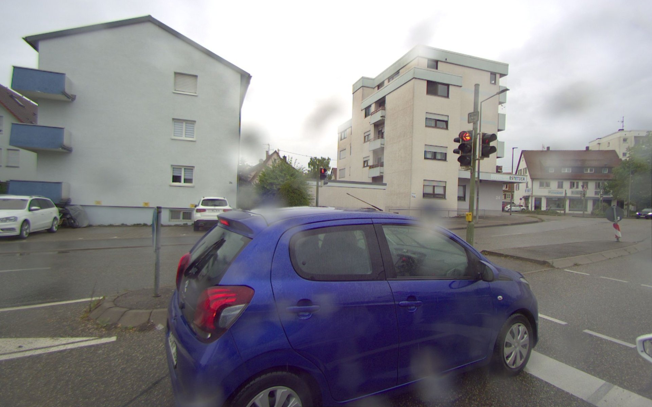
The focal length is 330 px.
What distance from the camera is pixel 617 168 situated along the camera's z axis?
57.2 m

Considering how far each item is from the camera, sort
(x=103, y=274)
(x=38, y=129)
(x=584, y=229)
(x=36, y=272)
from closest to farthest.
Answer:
(x=36, y=272)
(x=584, y=229)
(x=38, y=129)
(x=103, y=274)

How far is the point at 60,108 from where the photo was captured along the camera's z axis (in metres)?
17.8

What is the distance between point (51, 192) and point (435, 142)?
27.5 metres

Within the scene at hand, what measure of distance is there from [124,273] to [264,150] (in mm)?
51585

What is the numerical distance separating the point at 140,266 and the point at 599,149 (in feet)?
279

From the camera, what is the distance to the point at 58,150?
58.4ft

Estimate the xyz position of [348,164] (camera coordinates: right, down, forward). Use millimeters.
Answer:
(3236, -5289, 47450)

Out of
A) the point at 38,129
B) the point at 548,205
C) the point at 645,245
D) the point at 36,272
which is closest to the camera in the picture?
the point at 36,272

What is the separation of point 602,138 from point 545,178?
1828cm

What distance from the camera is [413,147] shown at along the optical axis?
29349mm

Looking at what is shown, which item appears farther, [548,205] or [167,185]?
[548,205]

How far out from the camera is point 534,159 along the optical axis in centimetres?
6994

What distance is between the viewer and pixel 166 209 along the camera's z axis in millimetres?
19630

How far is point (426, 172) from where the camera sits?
2980 centimetres

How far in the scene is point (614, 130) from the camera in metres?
68.2

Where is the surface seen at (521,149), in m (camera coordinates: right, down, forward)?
(42.40, -11.22, 72.35)

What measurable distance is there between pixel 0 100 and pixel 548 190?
3244 inches

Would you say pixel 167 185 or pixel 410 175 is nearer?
pixel 167 185

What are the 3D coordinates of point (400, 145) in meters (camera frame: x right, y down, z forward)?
(6.85, -5.12, 30.65)

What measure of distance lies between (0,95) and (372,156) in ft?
115

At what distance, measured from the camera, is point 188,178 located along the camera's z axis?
2231cm

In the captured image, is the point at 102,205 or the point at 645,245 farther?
the point at 102,205
